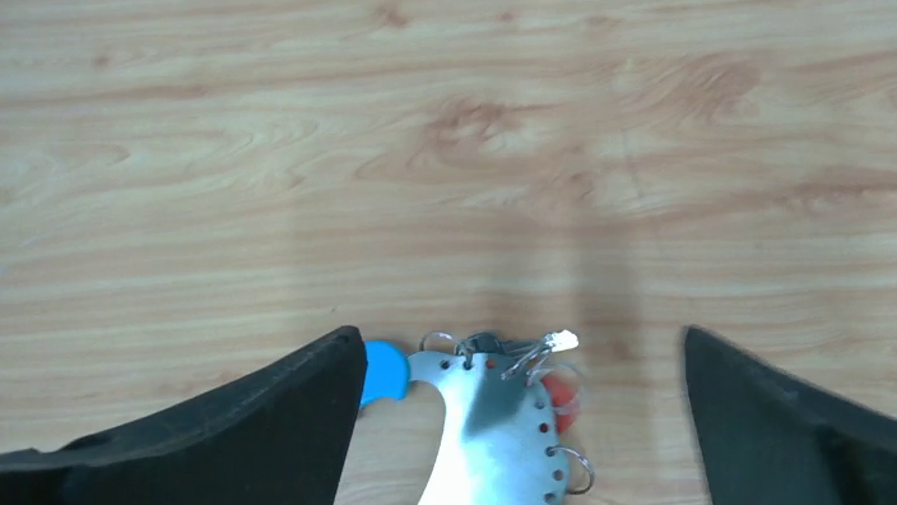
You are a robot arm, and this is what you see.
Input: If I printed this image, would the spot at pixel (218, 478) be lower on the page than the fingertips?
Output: yes
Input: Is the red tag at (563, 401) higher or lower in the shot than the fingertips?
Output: lower
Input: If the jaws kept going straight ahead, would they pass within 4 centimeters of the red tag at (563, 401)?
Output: no
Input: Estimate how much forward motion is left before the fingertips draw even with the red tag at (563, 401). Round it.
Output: 3 centimeters
